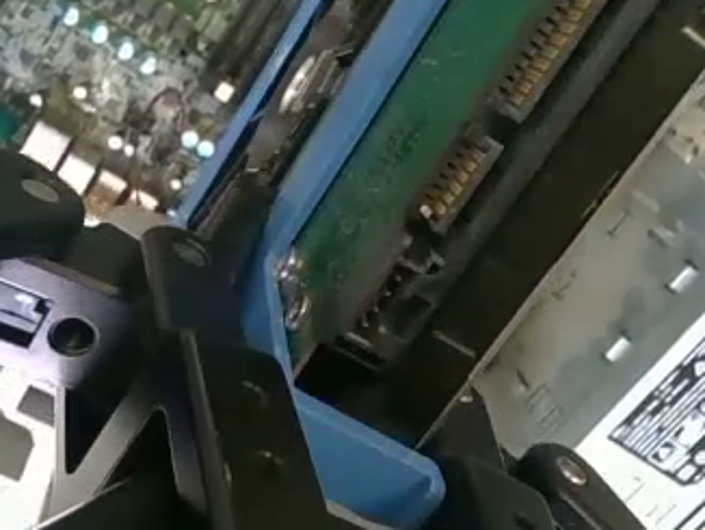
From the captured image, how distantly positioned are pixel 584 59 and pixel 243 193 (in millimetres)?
64

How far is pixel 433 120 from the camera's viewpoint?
123mm

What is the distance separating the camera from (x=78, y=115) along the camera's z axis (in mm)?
417

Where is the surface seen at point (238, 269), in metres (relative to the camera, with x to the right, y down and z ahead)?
(-0.018, 0.001, 0.136)

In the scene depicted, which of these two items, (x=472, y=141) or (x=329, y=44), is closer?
(x=472, y=141)

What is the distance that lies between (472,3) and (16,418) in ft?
1.48

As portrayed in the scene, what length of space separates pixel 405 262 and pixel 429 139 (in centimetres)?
1.8

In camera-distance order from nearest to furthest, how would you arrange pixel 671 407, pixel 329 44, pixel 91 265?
pixel 91 265 < pixel 329 44 < pixel 671 407

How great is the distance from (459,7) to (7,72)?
33.7cm

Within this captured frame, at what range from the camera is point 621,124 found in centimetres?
11.2

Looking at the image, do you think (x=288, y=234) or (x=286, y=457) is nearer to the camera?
(x=286, y=457)

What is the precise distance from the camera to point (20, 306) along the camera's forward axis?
0.10 meters

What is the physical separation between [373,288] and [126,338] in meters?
0.03

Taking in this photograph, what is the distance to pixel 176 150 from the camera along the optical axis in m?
0.43

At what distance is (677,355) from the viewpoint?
344 millimetres

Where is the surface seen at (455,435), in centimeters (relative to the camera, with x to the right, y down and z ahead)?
(1.4, 2.4, 12.2)

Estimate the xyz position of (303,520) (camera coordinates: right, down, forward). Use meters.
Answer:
(-0.005, 0.023, 0.078)

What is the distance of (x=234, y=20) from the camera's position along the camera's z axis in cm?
40.8

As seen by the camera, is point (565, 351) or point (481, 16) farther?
point (565, 351)

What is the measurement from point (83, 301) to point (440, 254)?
0.156 feet

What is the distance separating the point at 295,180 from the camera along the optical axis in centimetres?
14.7

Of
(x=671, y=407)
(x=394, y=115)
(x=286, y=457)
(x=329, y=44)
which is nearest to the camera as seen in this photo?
(x=286, y=457)

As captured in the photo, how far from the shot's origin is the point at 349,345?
0.12 m
